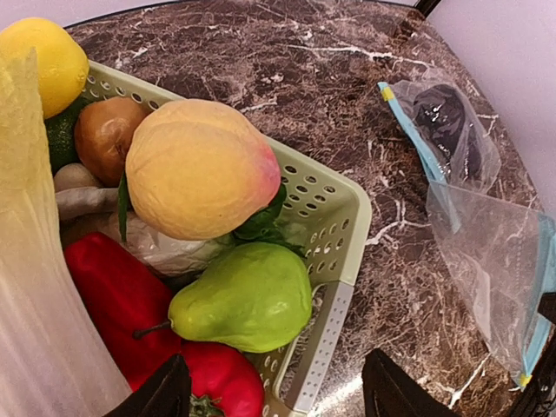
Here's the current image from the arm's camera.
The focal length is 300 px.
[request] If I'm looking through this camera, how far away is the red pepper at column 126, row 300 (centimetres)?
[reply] roughly 12.9cm
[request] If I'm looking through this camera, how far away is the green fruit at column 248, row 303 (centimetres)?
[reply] roughly 14.4cm
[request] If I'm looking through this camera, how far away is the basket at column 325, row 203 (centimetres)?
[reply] roughly 21.4cm
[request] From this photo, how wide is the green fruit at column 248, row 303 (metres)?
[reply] roughly 0.066m
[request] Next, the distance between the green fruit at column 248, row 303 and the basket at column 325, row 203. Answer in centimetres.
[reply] roughly 10.1cm
